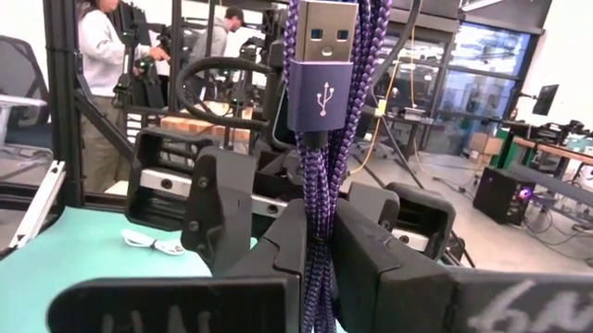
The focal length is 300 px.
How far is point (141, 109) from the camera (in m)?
1.624
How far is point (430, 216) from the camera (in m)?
0.187
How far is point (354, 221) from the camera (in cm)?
8.3
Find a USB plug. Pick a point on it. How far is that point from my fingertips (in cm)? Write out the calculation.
Where the fingertips would meet: pixel (325, 214), depth ~ 10.9 cm
USB plug: pixel (321, 78), depth ~ 7.6 cm
Ahead = object depth - fingertip depth = 7.6 - 10.9 = -3.3 cm
Right of the fingertips ~ -0.4 cm
Down from the fingertips ~ -4.0 cm
Total distance = sqrt(ahead**2 + right**2 + down**2) = sqrt((-3.3)**2 + (-0.4)**2 + (-4.0)**2) = 5.2 cm
